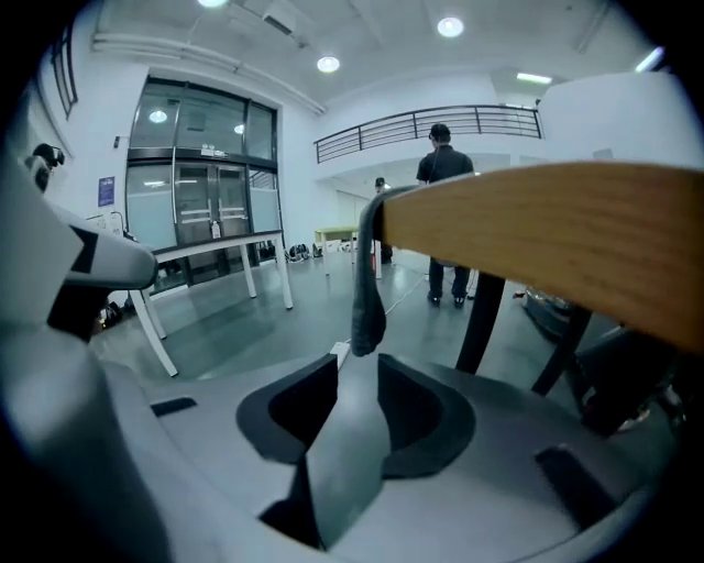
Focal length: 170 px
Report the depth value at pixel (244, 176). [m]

Around 3.158 m.

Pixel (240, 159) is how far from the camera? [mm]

Around 2925 mm.

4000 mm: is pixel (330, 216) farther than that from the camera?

Yes.

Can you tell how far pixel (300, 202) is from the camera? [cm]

Around 444.9 cm.

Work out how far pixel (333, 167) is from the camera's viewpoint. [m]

Around 4.392 m.

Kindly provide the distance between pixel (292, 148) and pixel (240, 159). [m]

Around 1.516 m.

